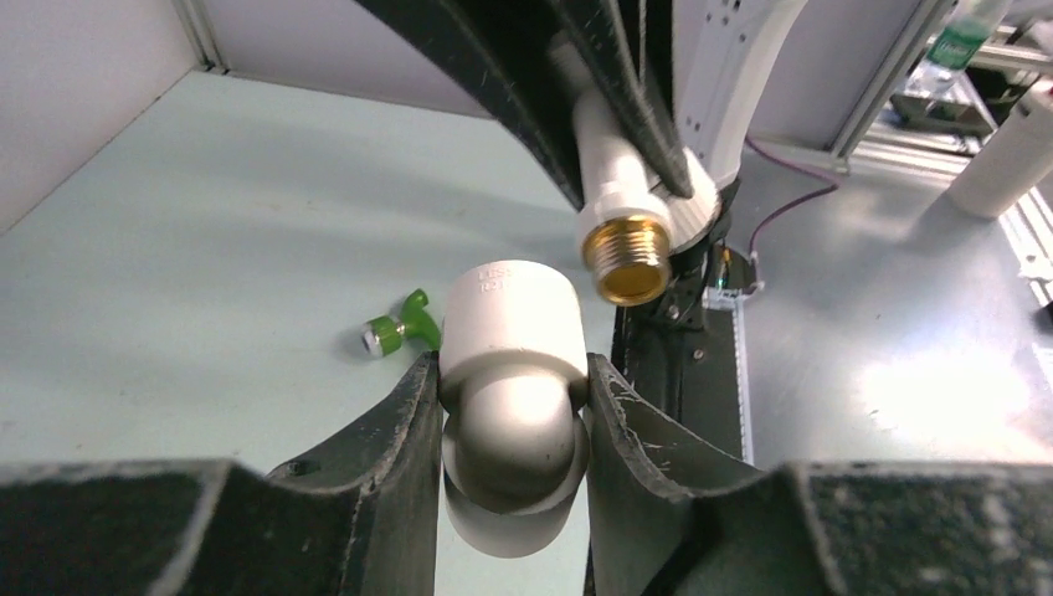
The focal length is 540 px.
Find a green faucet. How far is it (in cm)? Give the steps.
Pixel: (385, 329)
Endpoints: (364, 342), (431, 318)
Size in the image = √((431 − 364)² + (342 − 318)²) = 71 px
Real size ≈ 7.1 cm
Distance = focal length × real size / size in the image = 540 × 7.1 / 71 = 54.0 cm
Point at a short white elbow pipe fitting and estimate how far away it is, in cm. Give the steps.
Pixel: (513, 365)
Endpoints: (511, 261), (516, 555)
Size in the image = √((516 − 511)² + (555 − 261)²) = 294 px
Real size ≈ 6.9 cm
Distance = focal length × real size / size in the image = 540 × 6.9 / 294 = 12.7 cm
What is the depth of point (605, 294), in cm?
14.4
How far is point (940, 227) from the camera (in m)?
0.73
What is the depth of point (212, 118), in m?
0.77
